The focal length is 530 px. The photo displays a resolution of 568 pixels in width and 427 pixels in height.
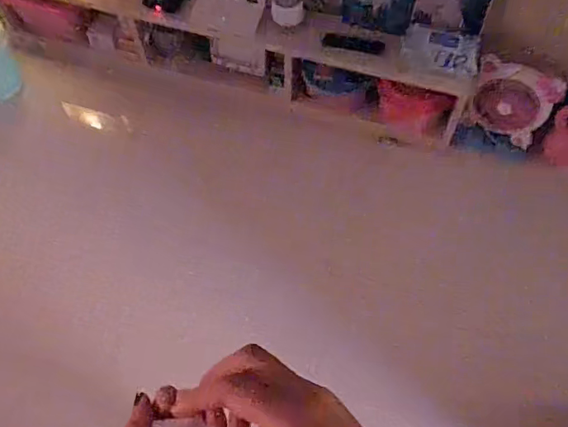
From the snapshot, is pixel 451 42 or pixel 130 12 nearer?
pixel 451 42

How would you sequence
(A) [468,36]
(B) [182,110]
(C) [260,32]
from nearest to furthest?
1. (A) [468,36]
2. (C) [260,32]
3. (B) [182,110]

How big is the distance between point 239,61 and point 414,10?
1.812ft

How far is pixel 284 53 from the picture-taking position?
1527 millimetres

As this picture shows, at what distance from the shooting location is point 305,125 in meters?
1.574

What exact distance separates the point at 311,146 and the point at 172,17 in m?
0.564

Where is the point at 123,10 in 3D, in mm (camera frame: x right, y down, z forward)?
(-507, -644, 1658)

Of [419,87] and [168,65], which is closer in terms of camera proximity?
[419,87]

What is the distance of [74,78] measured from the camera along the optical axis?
170.3 centimetres

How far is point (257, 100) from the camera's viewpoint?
1620 millimetres

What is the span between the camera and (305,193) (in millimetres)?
1623

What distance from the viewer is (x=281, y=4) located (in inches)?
57.73

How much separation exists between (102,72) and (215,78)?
37.0 centimetres

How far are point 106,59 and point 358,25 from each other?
85.7 centimetres

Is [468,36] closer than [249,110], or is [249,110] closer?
[468,36]

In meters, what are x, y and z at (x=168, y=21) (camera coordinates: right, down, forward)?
(-0.342, -0.575, 1.558)

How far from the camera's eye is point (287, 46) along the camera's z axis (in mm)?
1513

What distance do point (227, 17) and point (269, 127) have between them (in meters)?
0.341

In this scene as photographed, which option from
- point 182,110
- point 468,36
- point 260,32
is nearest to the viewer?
point 468,36

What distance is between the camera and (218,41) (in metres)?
1.565

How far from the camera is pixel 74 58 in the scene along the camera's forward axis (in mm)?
1729

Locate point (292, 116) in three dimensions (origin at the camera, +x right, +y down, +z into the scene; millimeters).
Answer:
(27, -297, 1584)

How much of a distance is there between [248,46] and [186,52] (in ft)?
0.657
